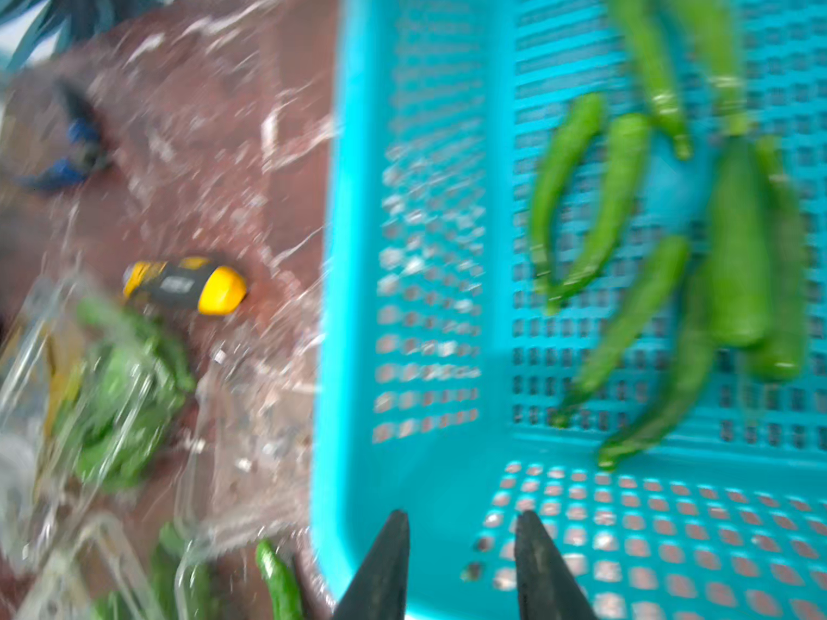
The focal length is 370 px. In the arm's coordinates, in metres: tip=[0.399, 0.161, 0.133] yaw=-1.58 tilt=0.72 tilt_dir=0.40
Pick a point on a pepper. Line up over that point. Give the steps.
Pepper: at (659, 277)
Going straight down, the gripper lands at: (522, 466)
Error right in the image: about 0.065 m
Error up in the image: about 0.082 m
Image right, in the arm's axes = (cos(yaw), sin(yaw)) = (cos(-1.58), sin(-1.58)) = (-0.009, -1.000)
Image up, in the arm's axes = (-sin(yaw), cos(yaw)) = (1.000, -0.009)
Move = error right * image right + error up * image up = 0.065 * (-0.009, -1.000) + 0.082 * (1.000, -0.009) = (0.081, -0.066) m
Goal = tip + move = (0.399, 0.161) + (0.081, -0.066) = (0.480, 0.095) m
Length of the move = sqrt(0.081^2 + (-0.066)^2) = 0.104 m
Lined up before the move (within 0.02 m)? 0.104 >= 0.02, so no
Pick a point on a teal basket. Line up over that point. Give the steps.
Teal basket: at (796, 528)
Going straight down, the gripper lands at: (522, 466)
Error right in the image: about 0.102 m
Error up in the image: about -0.012 m
Image right, in the arm's axes = (cos(yaw), sin(yaw)) = (cos(-1.58), sin(-1.58)) = (-0.009, -1.000)
Image up, in the arm's axes = (-sin(yaw), cos(yaw)) = (1.000, -0.009)
Move = error right * image right + error up * image up = 0.102 * (-0.009, -1.000) + (-0.012) * (1.000, -0.009) = (-0.013, -0.102) m
Goal = tip + move = (0.399, 0.161) + (-0.013, -0.102) = (0.386, 0.059) m
Length of the move = sqrt((-0.013)^2 + (-0.102)^2) = 0.103 m
Lined up before the move (within 0.02 m)? 0.103 >= 0.02, so no
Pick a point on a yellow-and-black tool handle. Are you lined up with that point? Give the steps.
Yellow-and-black tool handle: at (198, 283)
Going straight down, the gripper lands at: (522, 466)
Error right in the image: about -0.245 m
Error up in the image: about 0.107 m
Image right, in the arm's axes = (cos(yaw), sin(yaw)) = (cos(-1.58), sin(-1.58)) = (-0.009, -1.000)
Image up, in the arm's axes = (-sin(yaw), cos(yaw)) = (1.000, -0.009)
Move = error right * image right + error up * image up = -0.245 * (-0.009, -1.000) + 0.107 * (1.000, -0.009) = (0.109, 0.244) m
Goal = tip + move = (0.399, 0.161) + (0.109, 0.244) = (0.508, 0.405) m
Length of the move = sqrt(0.109^2 + 0.244^2) = 0.267 m
Lined up (within 0.02 m)? 0.267 >= 0.02, so no
